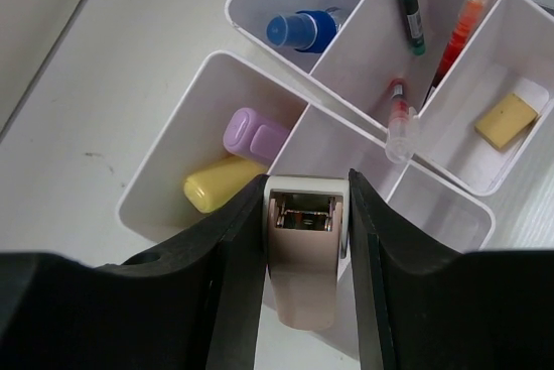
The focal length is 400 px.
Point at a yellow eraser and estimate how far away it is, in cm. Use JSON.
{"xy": [511, 115], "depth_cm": 25.0}
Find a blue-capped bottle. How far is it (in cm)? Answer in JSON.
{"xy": [305, 31], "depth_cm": 19.7}
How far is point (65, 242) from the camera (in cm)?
35.8
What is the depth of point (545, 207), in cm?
24.8
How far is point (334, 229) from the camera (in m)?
0.117
